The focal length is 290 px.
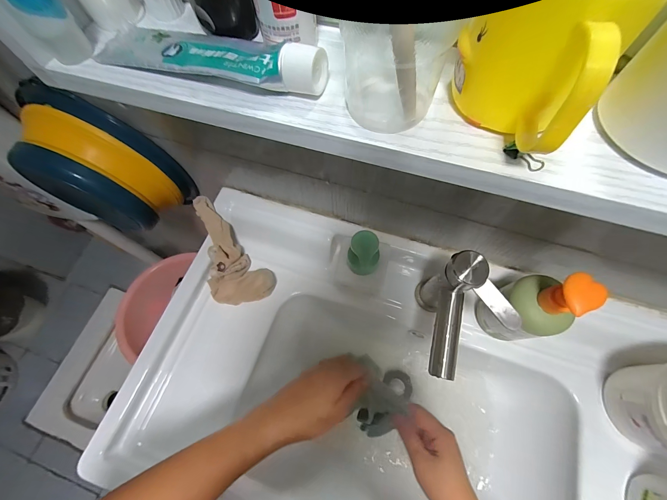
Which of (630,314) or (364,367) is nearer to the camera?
(364,367)

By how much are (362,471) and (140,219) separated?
0.575 m

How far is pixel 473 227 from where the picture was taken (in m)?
0.402

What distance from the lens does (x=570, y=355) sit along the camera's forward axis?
45.3 cm

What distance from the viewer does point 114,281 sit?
144.6 centimetres

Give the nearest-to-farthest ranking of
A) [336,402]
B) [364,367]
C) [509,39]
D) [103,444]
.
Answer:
[509,39], [336,402], [364,367], [103,444]

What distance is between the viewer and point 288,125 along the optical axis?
0.180m

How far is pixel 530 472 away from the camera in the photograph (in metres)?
0.437

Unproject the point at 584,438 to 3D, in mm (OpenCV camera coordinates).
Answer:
(349, 262, 408)

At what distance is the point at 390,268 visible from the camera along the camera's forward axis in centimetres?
48.9

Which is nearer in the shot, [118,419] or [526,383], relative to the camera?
[118,419]

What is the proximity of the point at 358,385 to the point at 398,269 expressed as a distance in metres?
0.209

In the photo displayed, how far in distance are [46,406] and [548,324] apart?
5.540ft

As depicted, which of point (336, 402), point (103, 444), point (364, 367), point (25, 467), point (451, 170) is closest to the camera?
point (451, 170)

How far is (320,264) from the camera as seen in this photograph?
0.518m

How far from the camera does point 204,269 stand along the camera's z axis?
0.502 meters

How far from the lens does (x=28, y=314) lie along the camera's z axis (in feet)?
3.694

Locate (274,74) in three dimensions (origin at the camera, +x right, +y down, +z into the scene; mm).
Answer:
(-34, -102, 172)

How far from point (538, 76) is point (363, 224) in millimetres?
354

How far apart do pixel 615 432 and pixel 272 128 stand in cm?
57.8

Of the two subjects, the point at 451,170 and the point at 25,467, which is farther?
the point at 25,467

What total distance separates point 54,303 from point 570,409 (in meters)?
1.852

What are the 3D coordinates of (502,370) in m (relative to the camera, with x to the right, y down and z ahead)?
(0.294, 0.210, 0.512)
